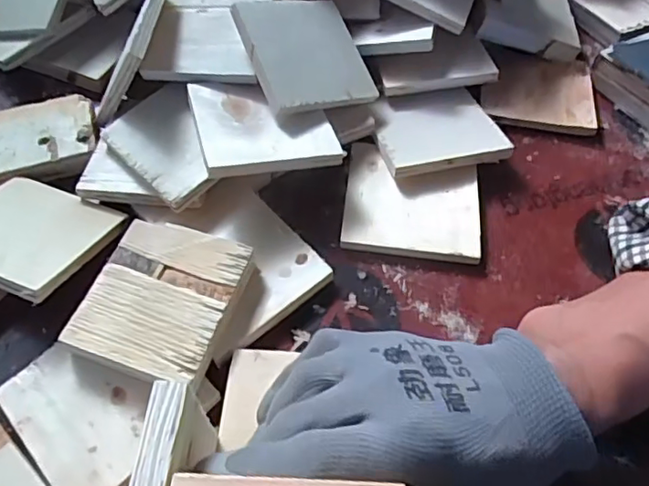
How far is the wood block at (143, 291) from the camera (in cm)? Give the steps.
Opposite edges: (192, 229), (125, 372)
Real size ≈ 9.4 cm
Apparent size = √((192 − 125)² + (372 − 229)²) = 158 px
Focal length ≈ 590 px
Distance = focal length × real size / apparent size = 590 × 9.4 / 158 = 35.1 cm
